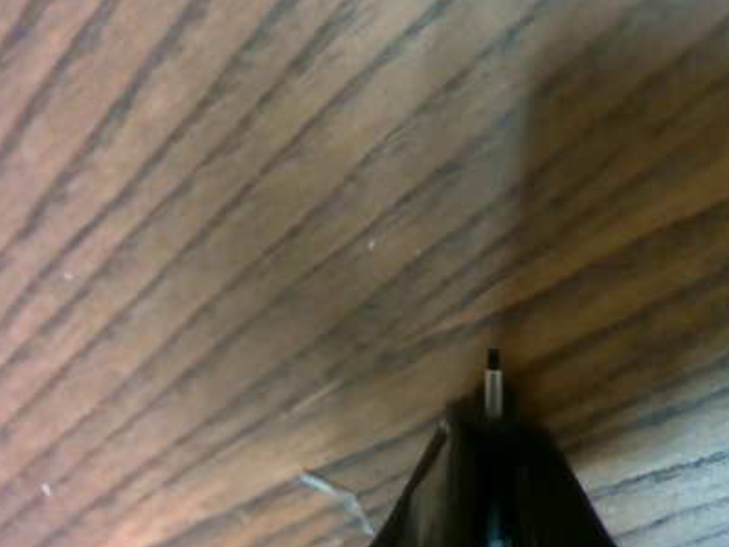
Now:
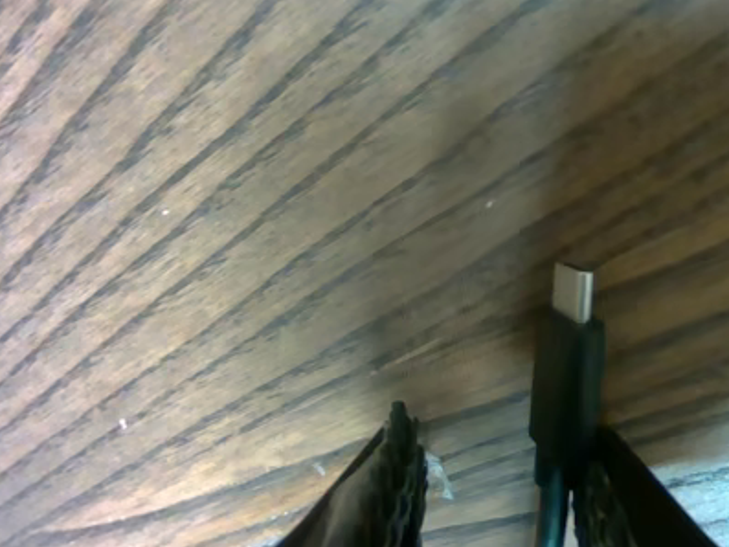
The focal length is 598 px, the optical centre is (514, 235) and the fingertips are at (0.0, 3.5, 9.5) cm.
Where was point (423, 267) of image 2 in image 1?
[318, 309]
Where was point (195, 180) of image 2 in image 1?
[93, 243]
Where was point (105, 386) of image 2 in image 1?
[24, 454]
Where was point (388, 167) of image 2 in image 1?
[272, 217]
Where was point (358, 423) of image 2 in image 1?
[277, 466]
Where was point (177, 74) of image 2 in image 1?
[66, 142]
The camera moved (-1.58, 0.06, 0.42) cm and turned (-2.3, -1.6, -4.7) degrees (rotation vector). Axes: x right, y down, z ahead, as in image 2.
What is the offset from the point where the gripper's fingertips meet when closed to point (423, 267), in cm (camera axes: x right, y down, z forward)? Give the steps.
Same point in image 1: (318, 309)
Lens distortion: small
Without the rotation = (318, 309) rotated by (2.3, 1.6, 4.7) degrees = (333, 269)
Parallax in x = 333 - 423 = -90 px
Pixels from centre = 333 - 514 = -181 px
Depth = (focal length * move right - pixels from centre * move ahead) / parallax = (598 * (-1.58) - (-181) * 0.42) / (-90) = (-944.84 - (-76.02)) / (-90) = -868.82 / (-90) = 9.7 cm
Right of the camera = (x - centre x) * depth / focal length = (423 - 514) * 9.7 / 598 = -1.5 cm
Down from the camera = (y - centre y) * depth / focal length = (267 - 235) * 9.7 / 598 = 0.5 cm
Offset = (right, down, depth) - fingertips = (-1.5, 0.5, 9.7) - (0.0, 3.5, 9.5) = (-1.5, -3.0, 0.2) cm
Is that point where the fingertips would close? no
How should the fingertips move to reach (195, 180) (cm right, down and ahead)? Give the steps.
Same point in image 1: (93, 243)
Lens distortion: small
Without the rotation = (93, 243) rotated by (2.3, 1.6, 4.7) degrees = (119, 186)
Parallax in x = 119 - 195 = -76 px
Pixels from centre = 119 - 514 = -395 px
Depth = (focal length * move right - pixels from centre * move ahead) / parallax = (598 * (-1.58) - (-395) * 0.42) / (-76) = (-944.84 - (-165.9)) / (-76) = -778.94 / (-76) = 10.2 cm
Right of the camera = (x - centre x) * depth / focal length = (195 - 514) * 10.2 / 598 = -5.4 cm
Down from the camera = (y - centre y) * depth / focal length = (180 - 235) * 10.2 / 598 = -0.9 cm
Offset = (right, down, depth) - fingertips = (-5.4, -0.9, 10.2) - (0.0, 3.5, 9.5) = (-5.4, -4.4, 0.7) cm
Is that point where the fingertips would close? no
